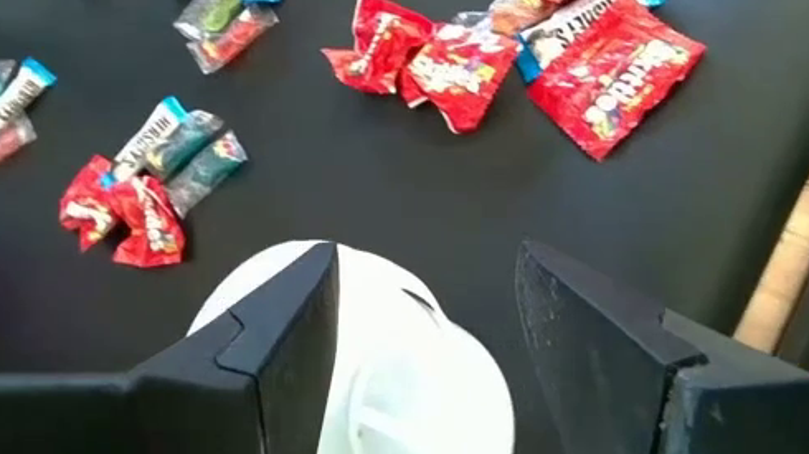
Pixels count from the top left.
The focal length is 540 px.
* **hand move to the white bowl at (400,387):** left by 0.2 cm, down by 17.6 cm, forward by 15.5 cm
